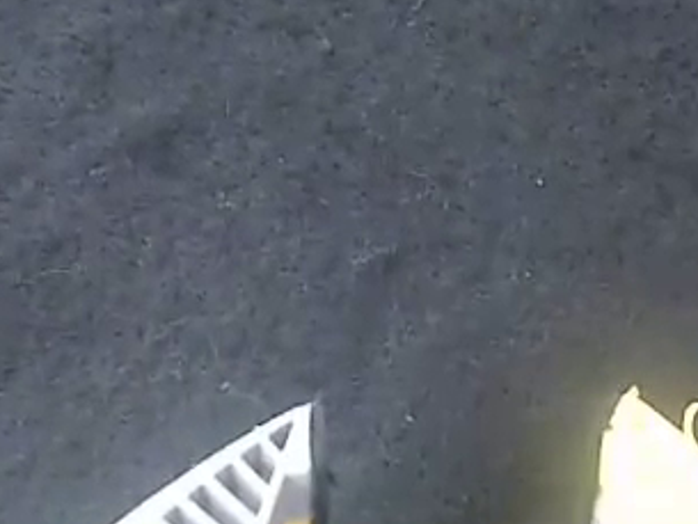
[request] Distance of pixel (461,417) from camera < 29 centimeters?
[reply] yes
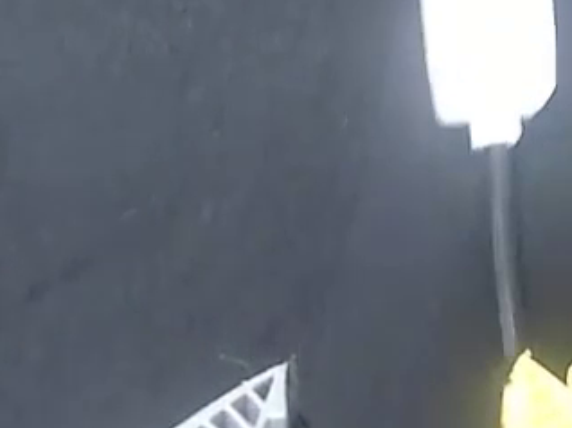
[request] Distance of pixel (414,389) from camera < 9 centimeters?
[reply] no
